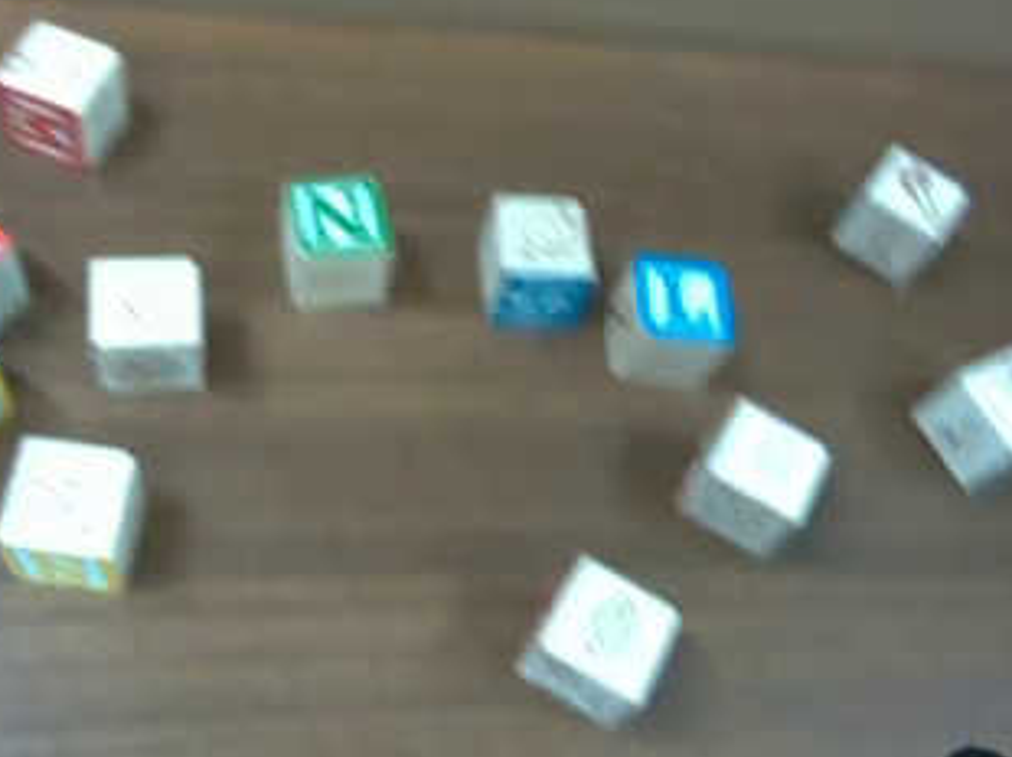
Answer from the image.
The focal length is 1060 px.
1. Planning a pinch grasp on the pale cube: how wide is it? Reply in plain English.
Probably around 3.4 centimeters.
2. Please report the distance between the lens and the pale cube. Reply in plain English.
Roughly 28.0 centimeters from the viewpoint.
